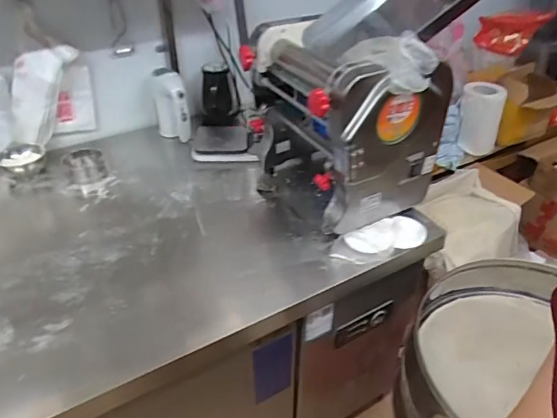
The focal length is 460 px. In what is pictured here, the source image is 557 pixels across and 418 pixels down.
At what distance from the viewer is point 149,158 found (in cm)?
127.8

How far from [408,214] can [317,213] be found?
0.658 feet

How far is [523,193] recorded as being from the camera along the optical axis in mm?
1684

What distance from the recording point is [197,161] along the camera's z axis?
3.934 feet

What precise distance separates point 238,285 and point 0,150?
70.4 centimetres

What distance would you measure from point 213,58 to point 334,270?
71.4cm

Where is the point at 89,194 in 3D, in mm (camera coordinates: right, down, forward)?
(-456, -34, 1101)

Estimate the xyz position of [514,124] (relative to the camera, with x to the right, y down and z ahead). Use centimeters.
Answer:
(74.9, -26.7, 144.5)

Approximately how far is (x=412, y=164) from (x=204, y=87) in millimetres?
717

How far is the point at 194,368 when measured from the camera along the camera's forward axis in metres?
0.783

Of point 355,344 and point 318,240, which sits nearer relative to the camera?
point 318,240

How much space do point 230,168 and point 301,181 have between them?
8.00 inches

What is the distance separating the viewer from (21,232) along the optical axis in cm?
112.5

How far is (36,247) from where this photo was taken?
115.2 centimetres

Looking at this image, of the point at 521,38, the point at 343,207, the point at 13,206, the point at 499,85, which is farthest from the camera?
the point at 521,38

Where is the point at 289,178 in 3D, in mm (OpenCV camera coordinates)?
(27, -74, 1104)

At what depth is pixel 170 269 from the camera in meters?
0.902

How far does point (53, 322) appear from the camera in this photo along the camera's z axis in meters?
0.774

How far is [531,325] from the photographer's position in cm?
103.5

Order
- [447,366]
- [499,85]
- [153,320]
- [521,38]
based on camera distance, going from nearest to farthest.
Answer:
[153,320] → [447,366] → [499,85] → [521,38]

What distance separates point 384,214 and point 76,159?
2.512 feet

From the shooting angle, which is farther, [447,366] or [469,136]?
[469,136]

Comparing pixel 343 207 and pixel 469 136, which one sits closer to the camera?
pixel 343 207
